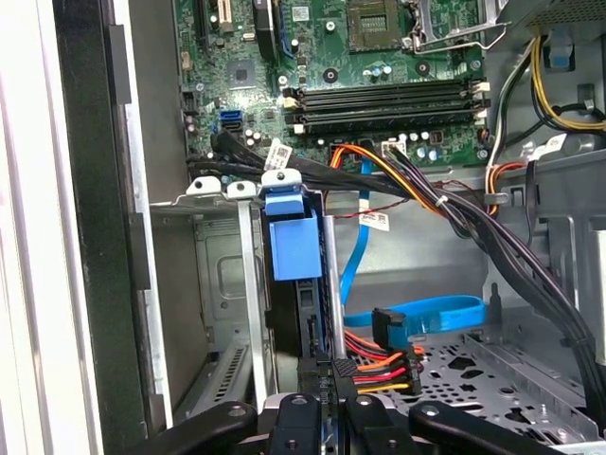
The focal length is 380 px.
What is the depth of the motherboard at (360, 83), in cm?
29.9
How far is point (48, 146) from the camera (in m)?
0.319
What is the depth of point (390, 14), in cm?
30.1
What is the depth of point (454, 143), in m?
0.306
